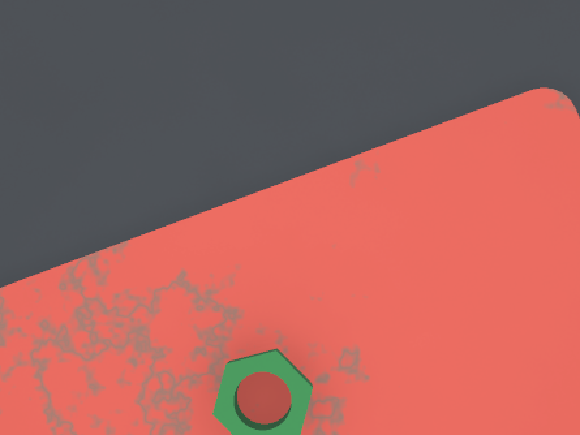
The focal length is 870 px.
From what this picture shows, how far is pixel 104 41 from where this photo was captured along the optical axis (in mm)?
273

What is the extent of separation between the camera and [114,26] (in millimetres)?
273

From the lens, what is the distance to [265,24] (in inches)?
10.75

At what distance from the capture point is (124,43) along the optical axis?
0.895 ft

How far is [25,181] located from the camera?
269 mm

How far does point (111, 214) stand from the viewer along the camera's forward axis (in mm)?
267

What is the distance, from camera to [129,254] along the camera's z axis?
0.264m

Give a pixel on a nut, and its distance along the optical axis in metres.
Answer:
(249, 427), 0.245 metres

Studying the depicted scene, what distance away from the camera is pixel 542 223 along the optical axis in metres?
0.264
